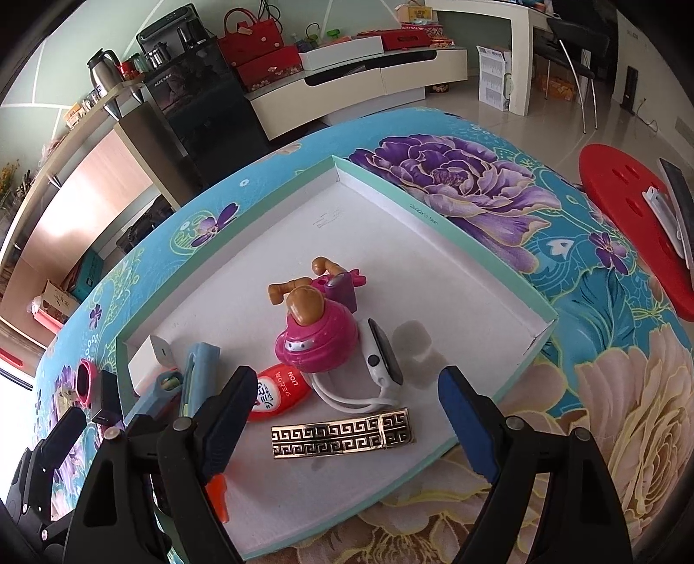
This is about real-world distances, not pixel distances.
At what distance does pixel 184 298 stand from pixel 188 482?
0.22 m

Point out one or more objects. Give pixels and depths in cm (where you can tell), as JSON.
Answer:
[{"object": "pink dog toy", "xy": [316, 333], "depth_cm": 11.7}, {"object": "red stool", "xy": [633, 217]}, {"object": "gold patterned bar", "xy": [343, 434], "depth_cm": 12.8}]

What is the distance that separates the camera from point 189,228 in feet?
0.90

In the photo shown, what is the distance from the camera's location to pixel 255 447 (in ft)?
0.48

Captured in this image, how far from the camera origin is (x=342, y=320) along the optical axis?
0.400ft

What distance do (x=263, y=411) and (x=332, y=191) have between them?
200mm

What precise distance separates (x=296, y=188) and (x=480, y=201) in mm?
166

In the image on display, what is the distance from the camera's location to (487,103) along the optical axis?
110.9 centimetres

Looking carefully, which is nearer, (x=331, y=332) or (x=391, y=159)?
(x=331, y=332)

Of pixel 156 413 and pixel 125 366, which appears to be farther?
pixel 125 366

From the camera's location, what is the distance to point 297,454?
12.8 cm

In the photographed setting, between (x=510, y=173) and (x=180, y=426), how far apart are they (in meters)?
0.30

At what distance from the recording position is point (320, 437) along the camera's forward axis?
0.427 feet

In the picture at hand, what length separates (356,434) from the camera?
127 mm

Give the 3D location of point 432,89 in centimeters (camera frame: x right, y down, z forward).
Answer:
(54.6, -131.3, 122.5)

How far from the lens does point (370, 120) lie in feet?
1.00

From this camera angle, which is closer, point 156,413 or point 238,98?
point 156,413

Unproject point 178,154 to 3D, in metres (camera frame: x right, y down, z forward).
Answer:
(-0.854, -0.736, 1.017)
